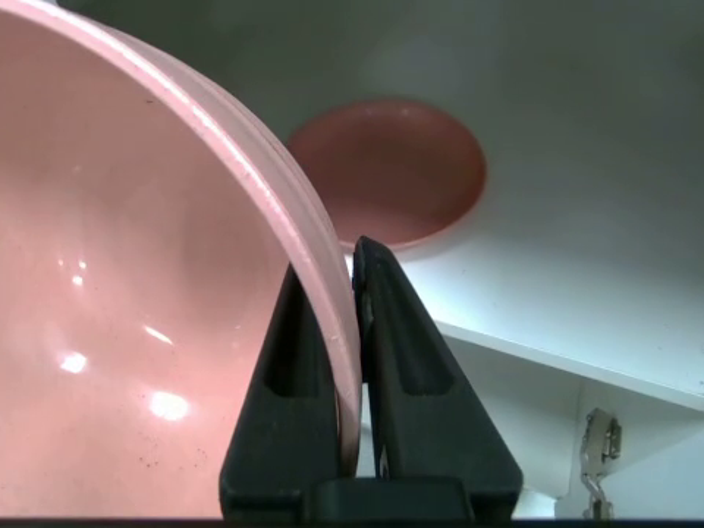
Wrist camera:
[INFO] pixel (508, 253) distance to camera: 32 cm
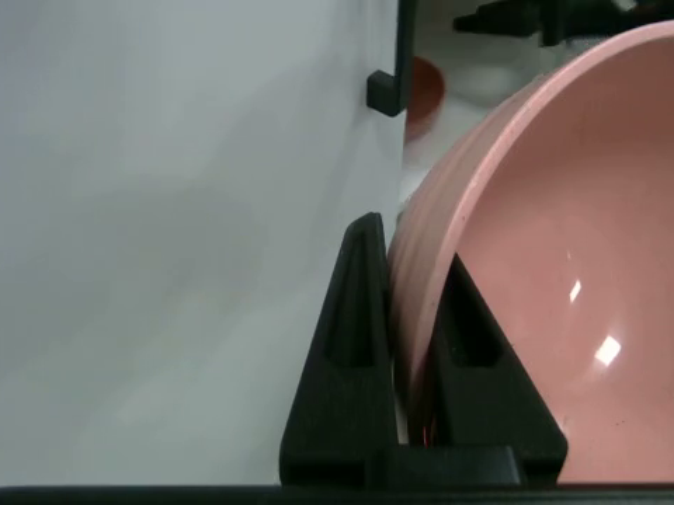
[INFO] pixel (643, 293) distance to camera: 15 cm
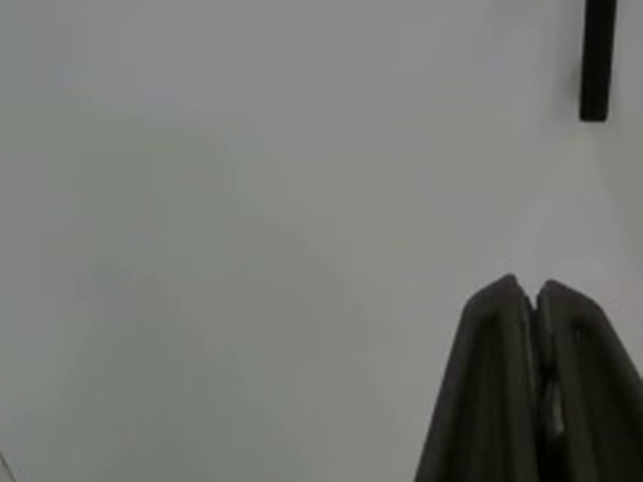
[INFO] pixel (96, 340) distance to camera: 47 cm
